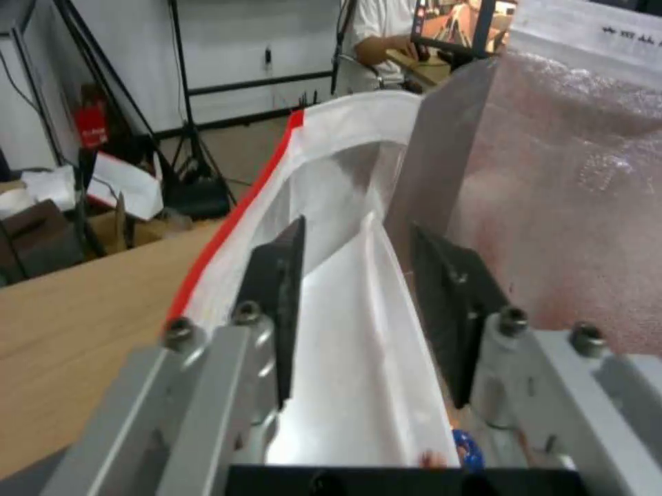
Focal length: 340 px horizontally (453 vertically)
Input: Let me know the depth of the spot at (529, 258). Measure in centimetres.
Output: 29.5
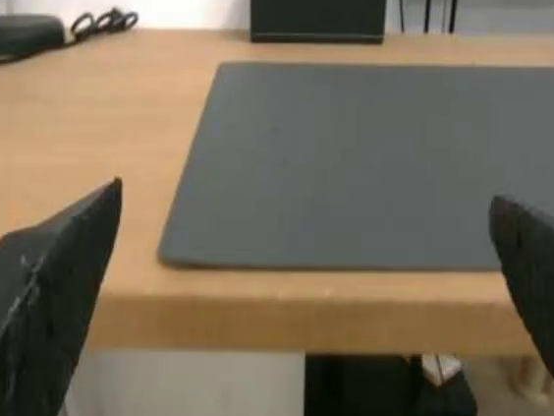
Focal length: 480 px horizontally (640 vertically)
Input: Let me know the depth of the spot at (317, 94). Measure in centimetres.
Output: 50.0
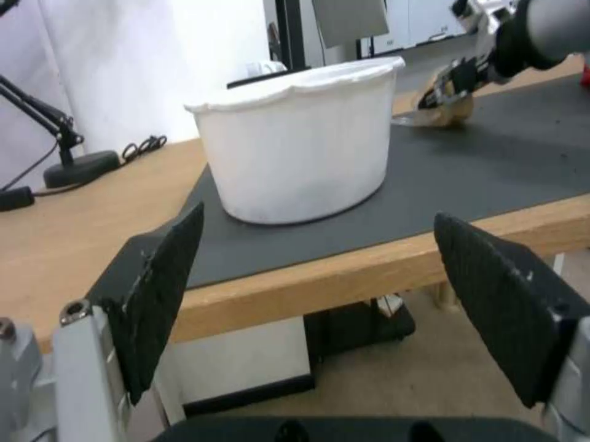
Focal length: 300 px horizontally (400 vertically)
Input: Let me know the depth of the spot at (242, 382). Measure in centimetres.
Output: 110.7
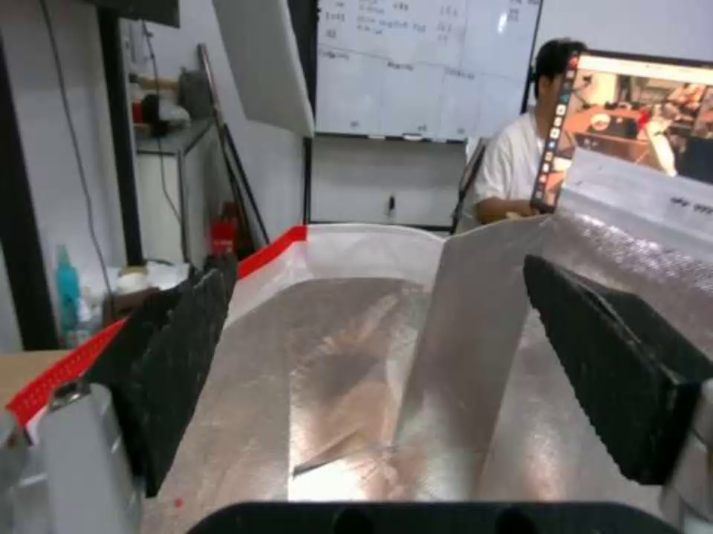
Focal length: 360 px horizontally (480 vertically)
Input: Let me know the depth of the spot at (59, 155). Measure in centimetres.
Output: 93.8
